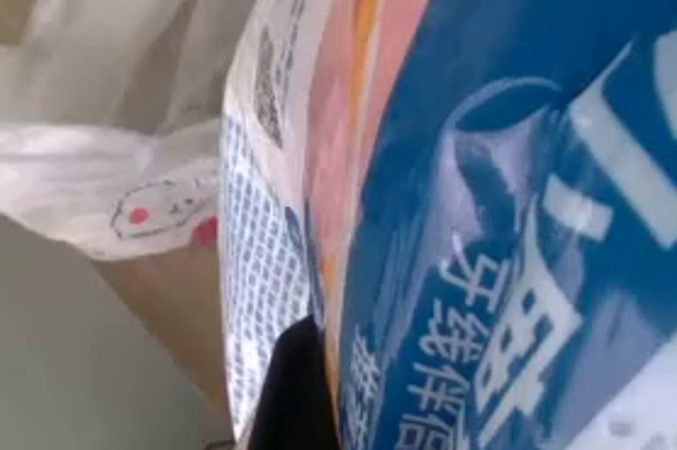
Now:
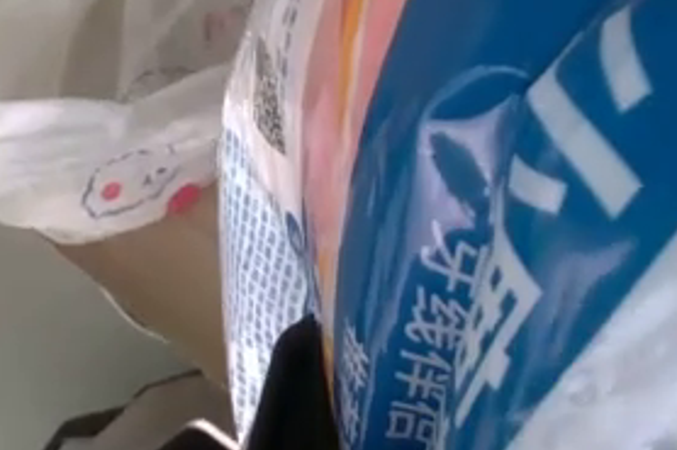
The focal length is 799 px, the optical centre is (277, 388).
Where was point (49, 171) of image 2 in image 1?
[82, 191]
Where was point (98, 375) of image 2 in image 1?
[153, 385]
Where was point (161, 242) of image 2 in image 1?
[180, 269]
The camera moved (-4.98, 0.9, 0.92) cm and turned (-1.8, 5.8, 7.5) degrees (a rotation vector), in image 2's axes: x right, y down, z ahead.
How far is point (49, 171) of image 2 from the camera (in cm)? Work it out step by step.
Match in image 1: (82, 191)
Lens distortion: small
Corrected for the turn = (82, 191) rotated by (1.8, -5.8, -7.5) degrees = (-35, 191)
Shift in x = -35 - 49 = -84 px
Pixels from centre = -35 - 277 = -312 px
Depth = (focal length × move right - pixels from centre × move ahead) / shift = (799 × (-4.98) - (-312) × 0.92) / (-84) = (-3979.02 - (-287.04)) / (-84) = -3691.98 / (-84) = 44.0 cm
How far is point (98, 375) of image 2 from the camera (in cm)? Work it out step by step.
Match in image 1: (153, 385)
Lens distortion: small
Corrected for the turn = (153, 385) rotated by (1.8, -5.8, -7.5) degrees = (68, 382)
Shift in x = 68 - 98 = -30 px
Pixels from centre = 68 - 277 = -209 px
Depth = (focal length × move right - pixels from centre × move ahead) / shift = (799 × (-4.98) - (-209) × 0.92) / (-30) = (-3979.02 - (-192.28)) / (-30) = -3786.74 / (-30) = 126.2 cm
